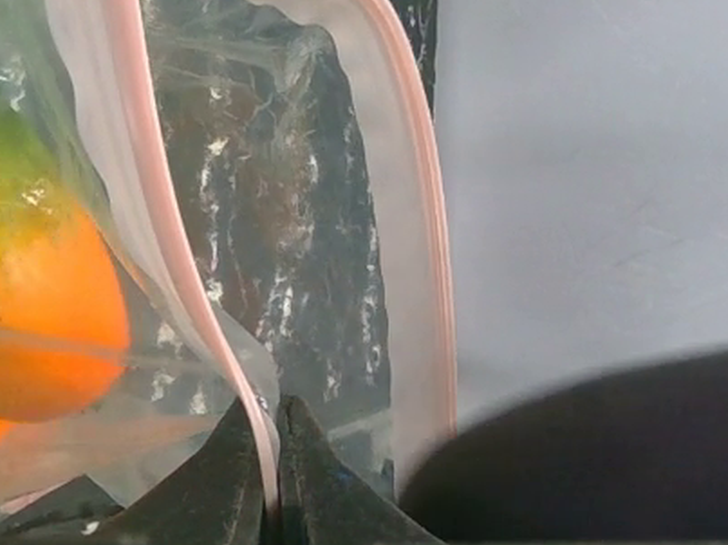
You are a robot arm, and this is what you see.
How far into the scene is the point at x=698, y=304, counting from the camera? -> 0.756 metres
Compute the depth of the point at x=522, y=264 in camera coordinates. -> 0.834 metres
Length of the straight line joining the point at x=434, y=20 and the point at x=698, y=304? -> 0.371 metres
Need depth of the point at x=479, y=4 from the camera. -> 0.840 metres
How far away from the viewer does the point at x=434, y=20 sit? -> 0.798 metres
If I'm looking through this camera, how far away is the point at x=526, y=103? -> 0.821 metres
